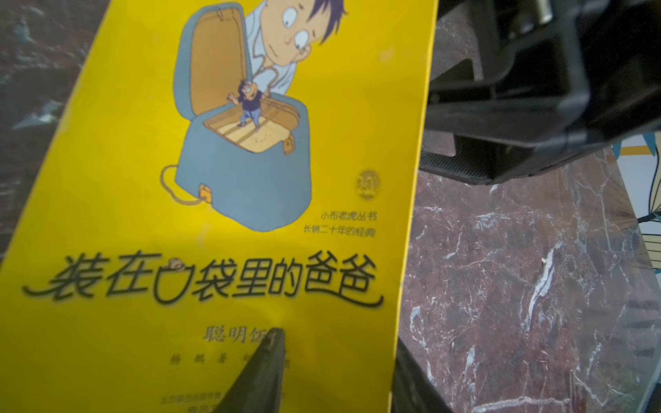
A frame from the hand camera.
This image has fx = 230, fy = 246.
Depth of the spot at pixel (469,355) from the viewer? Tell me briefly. Roughly 0.178 meters from the viewpoint.
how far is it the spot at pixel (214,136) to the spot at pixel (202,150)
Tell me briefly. Close to 0.008 meters.
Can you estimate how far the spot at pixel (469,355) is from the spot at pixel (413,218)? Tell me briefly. They're about 0.108 meters apart.
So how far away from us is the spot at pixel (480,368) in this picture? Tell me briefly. The spot at pixel (480,368) sits about 0.180 meters away.
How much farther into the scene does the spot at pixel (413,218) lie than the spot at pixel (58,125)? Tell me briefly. Roughly 0.075 meters.
